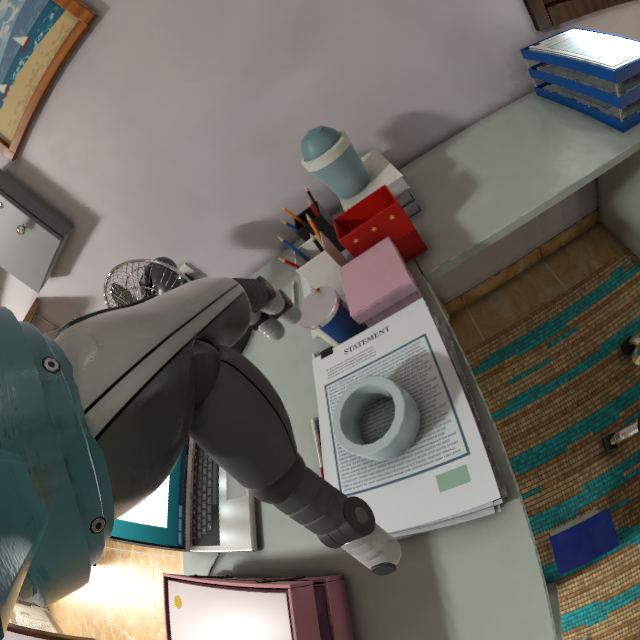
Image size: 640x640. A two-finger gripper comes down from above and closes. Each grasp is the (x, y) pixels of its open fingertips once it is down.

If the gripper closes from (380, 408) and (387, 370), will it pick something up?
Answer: Yes

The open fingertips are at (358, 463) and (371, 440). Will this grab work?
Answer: Yes

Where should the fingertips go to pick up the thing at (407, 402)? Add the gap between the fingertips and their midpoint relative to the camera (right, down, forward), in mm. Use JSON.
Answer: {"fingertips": [[388, 403], [401, 379]], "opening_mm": 35, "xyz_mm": [94, 90, 386]}

